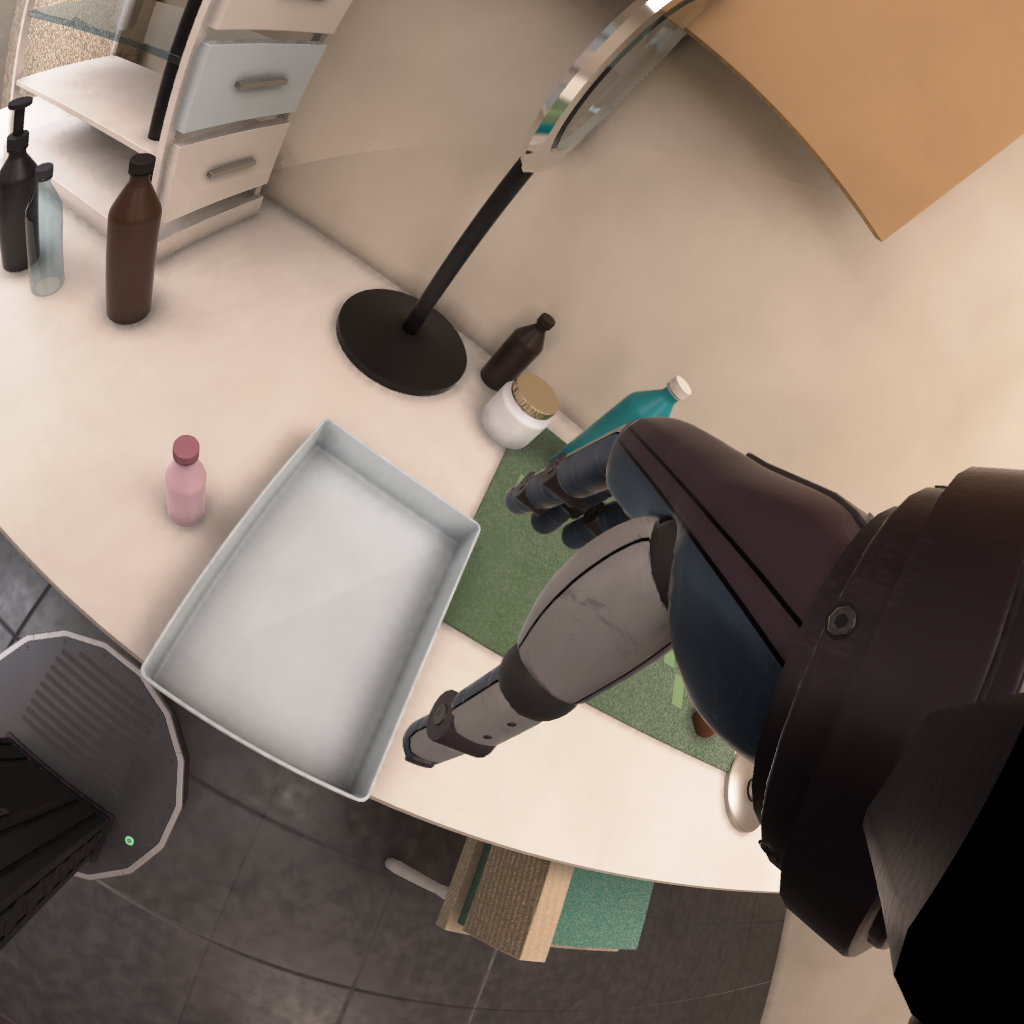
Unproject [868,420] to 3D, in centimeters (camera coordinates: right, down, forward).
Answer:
(67.5, -17.3, 70.4)

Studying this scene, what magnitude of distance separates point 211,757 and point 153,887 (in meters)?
0.405

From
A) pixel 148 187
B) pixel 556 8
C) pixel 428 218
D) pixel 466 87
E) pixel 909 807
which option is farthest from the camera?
pixel 428 218

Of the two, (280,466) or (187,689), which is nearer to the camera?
(187,689)

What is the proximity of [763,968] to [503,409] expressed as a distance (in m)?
3.086

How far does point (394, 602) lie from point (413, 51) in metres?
0.831

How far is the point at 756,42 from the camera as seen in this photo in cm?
30.2

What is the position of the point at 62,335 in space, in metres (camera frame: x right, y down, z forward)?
(-0.597, -0.234, 0.390)

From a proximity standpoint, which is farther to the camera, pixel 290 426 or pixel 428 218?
pixel 428 218

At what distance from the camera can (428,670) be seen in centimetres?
53.1

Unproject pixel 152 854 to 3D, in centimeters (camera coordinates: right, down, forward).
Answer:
(-69.8, 66.5, 54.9)

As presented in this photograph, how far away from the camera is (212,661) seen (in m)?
0.390

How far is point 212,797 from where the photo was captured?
0.844 m

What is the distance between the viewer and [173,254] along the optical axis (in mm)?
542

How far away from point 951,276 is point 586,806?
100.7 centimetres

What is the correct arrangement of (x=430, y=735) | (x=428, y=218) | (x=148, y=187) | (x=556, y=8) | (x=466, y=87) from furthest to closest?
(x=428, y=218) > (x=466, y=87) > (x=556, y=8) > (x=148, y=187) > (x=430, y=735)

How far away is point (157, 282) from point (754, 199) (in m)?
0.902

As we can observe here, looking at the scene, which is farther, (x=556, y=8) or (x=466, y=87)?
(x=466, y=87)

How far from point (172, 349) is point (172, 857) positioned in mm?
1127

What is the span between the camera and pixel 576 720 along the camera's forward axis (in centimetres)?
61.8

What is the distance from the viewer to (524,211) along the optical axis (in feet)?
2.144

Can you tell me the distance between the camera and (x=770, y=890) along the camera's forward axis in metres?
0.673

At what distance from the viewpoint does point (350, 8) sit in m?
0.415
